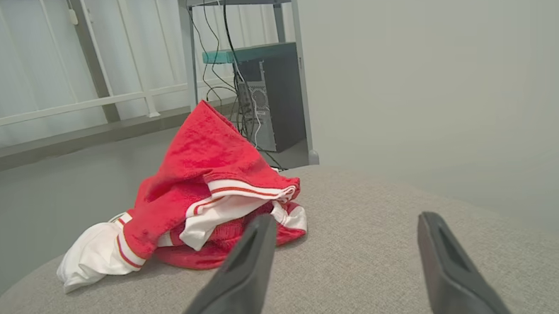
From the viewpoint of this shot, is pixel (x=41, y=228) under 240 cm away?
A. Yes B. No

A.

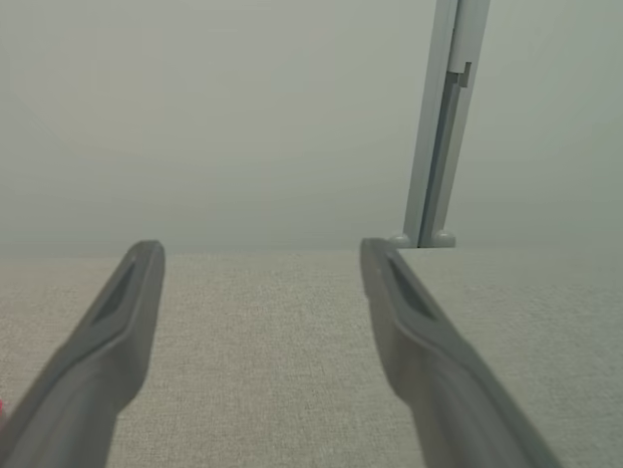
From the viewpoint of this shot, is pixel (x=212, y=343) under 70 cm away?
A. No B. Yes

B.

